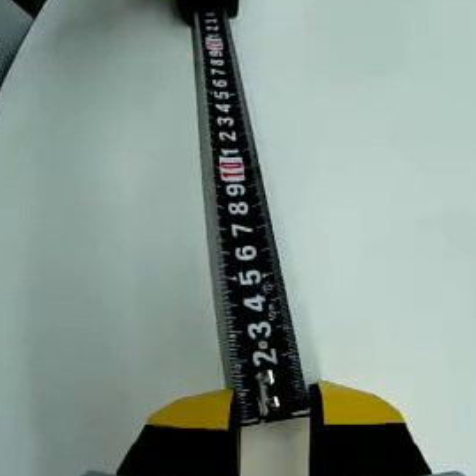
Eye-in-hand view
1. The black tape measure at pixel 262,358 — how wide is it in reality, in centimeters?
roughly 2.5 cm
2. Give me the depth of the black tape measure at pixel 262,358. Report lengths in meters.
roughly 0.122 m
